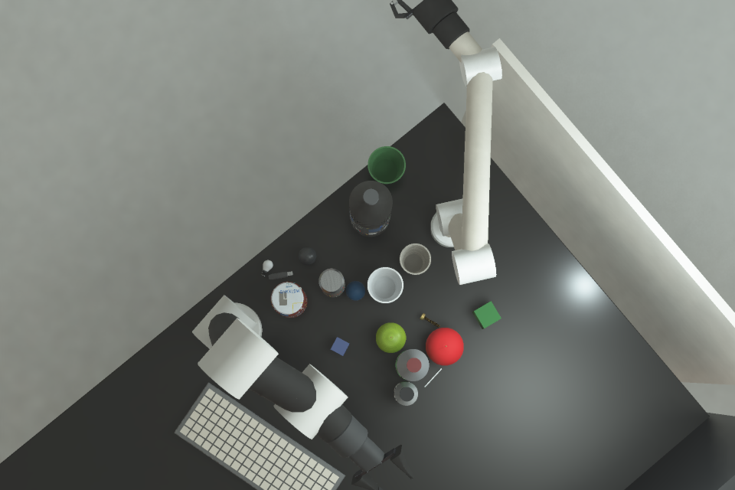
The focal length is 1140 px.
Give the depth of the jar near (289, 299) relative to the camera. Report lengths in feet. 7.9 feet
Depth of the cup near (385, 285) from the viewer? Report lengths in feet. 8.2 feet
How far is the cup near (385, 285) away from the jar near (289, 299)? Report lengths in feet. 0.8 feet
Would you say the ball near (355, 290) sits under 10 feet away from the camera? Yes or no? yes
What's the depth of the keyboard near (253, 446) in this frame? Report lengths in feet. 8.1 feet
please estimate depth for the surface at (494, 82)
Report lengths in feet. 8.5 feet
Seen from the camera, which is farther off, the surface at (221, 367) or the surface at (395, 238)? the surface at (395, 238)
Need depth of the surface at (237, 442) from the camera. Report lengths in feet. 8.1 feet
